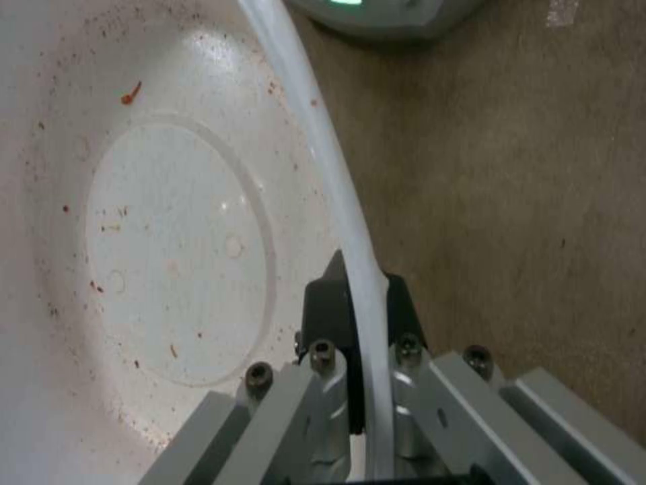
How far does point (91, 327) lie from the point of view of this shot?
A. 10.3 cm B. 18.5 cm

B

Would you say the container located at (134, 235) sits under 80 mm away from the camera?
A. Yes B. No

B

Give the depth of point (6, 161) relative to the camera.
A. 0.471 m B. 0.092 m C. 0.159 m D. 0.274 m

C

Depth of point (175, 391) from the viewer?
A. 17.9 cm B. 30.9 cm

A

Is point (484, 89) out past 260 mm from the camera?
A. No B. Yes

B

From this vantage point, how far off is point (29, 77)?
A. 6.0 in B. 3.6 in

A

